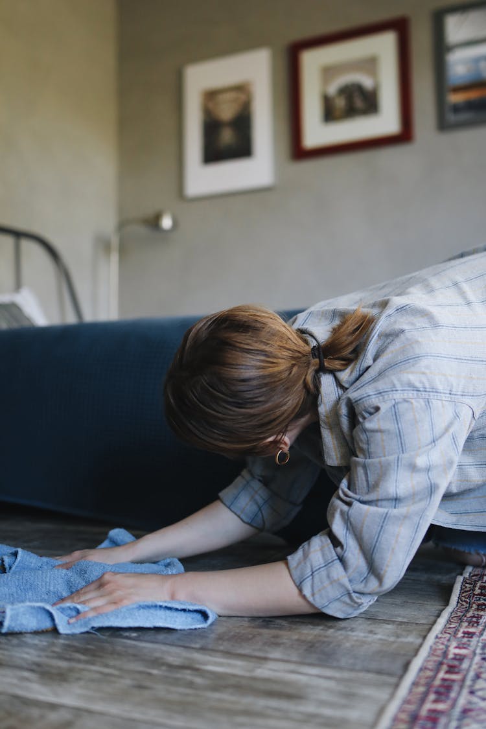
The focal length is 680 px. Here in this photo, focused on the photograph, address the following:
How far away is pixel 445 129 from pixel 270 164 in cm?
88

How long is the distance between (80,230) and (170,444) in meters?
2.48

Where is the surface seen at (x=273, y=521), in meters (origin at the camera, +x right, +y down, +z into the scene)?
(0.05, 0.27, 1.19)

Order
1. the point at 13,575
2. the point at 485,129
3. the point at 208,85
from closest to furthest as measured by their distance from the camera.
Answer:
the point at 13,575 → the point at 485,129 → the point at 208,85

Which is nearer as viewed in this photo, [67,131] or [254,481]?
[254,481]

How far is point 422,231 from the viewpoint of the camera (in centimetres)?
322

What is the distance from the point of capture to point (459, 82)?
318 centimetres

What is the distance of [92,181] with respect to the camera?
12.3ft

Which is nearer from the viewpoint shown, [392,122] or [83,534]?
[83,534]

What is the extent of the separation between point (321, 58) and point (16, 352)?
252cm

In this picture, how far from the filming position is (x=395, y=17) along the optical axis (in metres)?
3.31

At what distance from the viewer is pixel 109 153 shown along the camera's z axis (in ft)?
12.8

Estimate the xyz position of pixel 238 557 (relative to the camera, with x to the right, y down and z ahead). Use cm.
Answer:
(-1, 36, 126)

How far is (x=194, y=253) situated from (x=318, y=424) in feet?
9.25

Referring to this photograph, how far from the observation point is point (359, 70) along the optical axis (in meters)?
3.38

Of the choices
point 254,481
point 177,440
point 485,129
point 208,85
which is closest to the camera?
point 254,481

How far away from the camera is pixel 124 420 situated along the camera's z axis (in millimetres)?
1507

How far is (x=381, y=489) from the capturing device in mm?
803

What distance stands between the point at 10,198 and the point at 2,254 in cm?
27

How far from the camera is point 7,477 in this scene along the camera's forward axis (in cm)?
170

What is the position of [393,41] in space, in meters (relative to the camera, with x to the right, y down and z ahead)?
(0.73, -1.56, 3.30)

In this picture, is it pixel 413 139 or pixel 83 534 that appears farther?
pixel 413 139

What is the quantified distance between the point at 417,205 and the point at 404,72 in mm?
644
